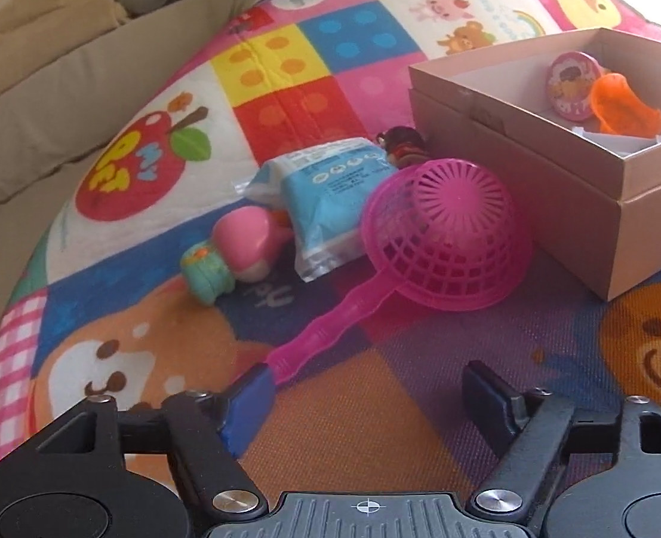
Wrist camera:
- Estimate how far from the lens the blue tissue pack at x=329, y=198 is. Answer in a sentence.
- From the viewpoint of this photo, the blue tissue pack at x=329, y=198 is 9 inches away.
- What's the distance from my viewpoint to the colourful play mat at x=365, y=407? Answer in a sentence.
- In this image, the depth of the colourful play mat at x=365, y=407 is roughly 7 inches.
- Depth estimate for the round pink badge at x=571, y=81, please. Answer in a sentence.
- The distance between the camera and the round pink badge at x=571, y=81 comes out to 11 inches.
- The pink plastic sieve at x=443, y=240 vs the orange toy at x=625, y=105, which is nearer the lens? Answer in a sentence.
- In the comparison between the pink plastic sieve at x=443, y=240 and the orange toy at x=625, y=105, the closer to the camera is the pink plastic sieve.
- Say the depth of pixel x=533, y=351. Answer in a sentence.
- By my estimate, pixel x=533, y=351 is 6 inches from the camera.
